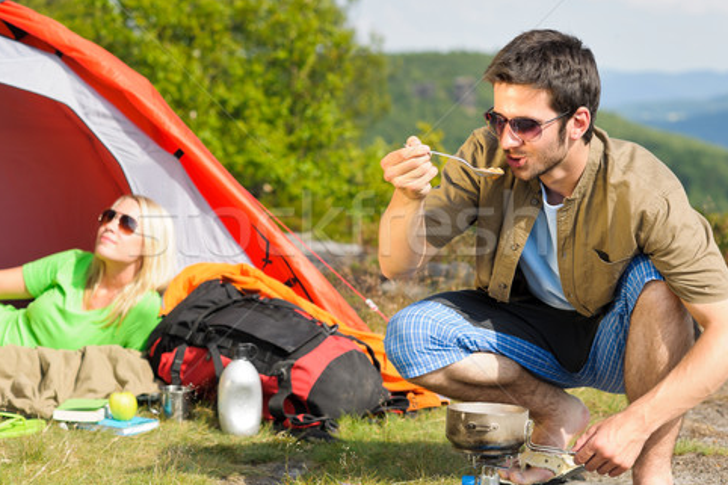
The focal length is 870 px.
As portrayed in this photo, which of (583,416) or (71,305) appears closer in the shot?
(583,416)

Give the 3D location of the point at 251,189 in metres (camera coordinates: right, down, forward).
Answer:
(-1.10, -0.52, 8.40)

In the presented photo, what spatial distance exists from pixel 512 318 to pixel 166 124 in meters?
1.81

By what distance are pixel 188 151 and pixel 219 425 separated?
3.83 ft

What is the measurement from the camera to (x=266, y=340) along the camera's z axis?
305cm

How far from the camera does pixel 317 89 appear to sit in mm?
9714

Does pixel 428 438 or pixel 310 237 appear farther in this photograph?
pixel 310 237

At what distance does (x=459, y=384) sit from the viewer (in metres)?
2.25

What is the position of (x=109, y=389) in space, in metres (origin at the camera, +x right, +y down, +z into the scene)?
(-0.92, 0.53, 3.10)

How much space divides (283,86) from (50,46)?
18.9 feet

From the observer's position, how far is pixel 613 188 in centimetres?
205

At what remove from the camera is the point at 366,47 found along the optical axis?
1952cm

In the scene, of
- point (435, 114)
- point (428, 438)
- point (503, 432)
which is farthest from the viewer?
point (435, 114)

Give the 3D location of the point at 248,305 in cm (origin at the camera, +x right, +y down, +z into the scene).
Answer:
(-44, 24, 327)

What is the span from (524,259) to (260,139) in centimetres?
617

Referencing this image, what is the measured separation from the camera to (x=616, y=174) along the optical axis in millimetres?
2058

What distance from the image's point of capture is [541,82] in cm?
203

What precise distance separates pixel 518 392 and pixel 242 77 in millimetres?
6777

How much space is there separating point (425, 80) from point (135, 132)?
56103 millimetres

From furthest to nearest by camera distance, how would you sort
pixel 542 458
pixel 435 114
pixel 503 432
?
pixel 435 114, pixel 542 458, pixel 503 432

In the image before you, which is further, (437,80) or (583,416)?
(437,80)

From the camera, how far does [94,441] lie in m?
2.74

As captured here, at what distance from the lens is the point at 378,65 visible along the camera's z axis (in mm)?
23120
